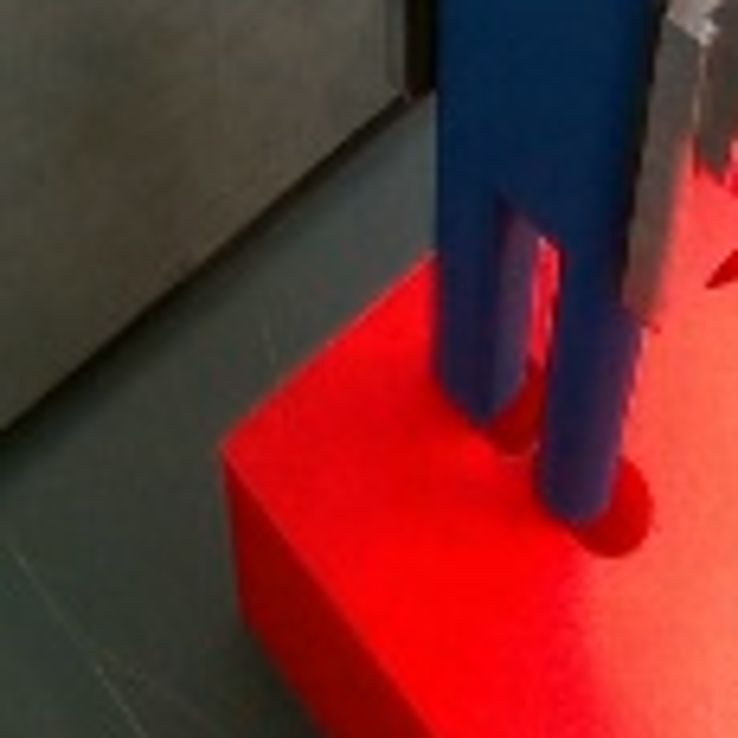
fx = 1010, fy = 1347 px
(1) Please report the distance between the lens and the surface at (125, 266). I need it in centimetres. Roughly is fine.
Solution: 26
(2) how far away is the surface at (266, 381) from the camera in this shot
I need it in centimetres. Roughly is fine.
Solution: 26
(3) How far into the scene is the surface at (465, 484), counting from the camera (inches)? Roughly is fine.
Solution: 7
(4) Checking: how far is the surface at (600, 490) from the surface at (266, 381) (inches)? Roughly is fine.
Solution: 4
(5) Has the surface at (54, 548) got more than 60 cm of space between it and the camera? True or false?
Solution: False
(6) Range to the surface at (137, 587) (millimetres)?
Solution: 232
